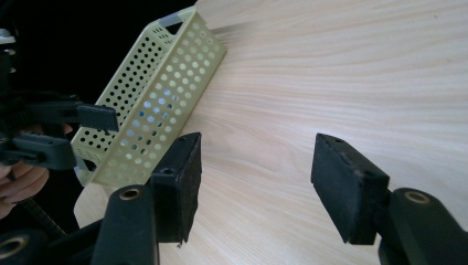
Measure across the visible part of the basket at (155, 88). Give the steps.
Real span ~ 27.1 cm
Edge pixels: (95, 183), (201, 19)
Apparent span = sqrt((201 - 95)**2 + (183 - 19)**2) = 195 px
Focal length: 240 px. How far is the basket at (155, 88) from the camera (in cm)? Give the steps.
Depth = focal length * real span / apparent span = 240 * 27.1 / 195 = 33.4 cm
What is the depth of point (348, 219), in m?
0.075
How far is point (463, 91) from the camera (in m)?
0.162
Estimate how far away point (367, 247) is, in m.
0.155
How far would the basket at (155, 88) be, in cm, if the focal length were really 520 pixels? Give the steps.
Depth = focal length * real span / apparent span = 520 * 27.1 / 195 = 72.3 cm
